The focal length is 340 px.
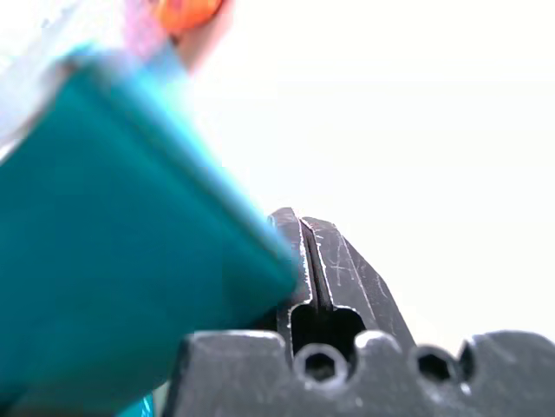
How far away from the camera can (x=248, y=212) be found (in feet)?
0.21

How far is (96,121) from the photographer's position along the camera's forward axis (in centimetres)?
5.2

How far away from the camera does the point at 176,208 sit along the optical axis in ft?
0.20

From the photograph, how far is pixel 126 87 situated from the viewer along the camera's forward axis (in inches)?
2.01

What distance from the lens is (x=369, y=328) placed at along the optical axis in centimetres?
5.8

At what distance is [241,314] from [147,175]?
0.03 metres

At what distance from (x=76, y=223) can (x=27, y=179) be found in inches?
0.41

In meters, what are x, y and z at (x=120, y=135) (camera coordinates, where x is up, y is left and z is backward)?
(0.011, 0.023, -0.051)

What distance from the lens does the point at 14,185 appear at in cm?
5.6

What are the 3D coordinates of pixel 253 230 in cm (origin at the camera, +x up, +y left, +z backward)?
(-0.4, 0.4, -6.1)

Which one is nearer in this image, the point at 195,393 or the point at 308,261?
the point at 195,393

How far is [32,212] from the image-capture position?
0.06 m

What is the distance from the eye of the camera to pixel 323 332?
0.208 feet

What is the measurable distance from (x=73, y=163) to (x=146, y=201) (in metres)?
0.01

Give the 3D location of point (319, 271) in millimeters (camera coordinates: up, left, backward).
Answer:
(-13, -9, -68)

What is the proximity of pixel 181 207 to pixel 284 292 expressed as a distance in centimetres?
2.4

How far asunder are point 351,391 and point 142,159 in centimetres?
4.5

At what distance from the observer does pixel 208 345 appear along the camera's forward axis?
4.9 cm
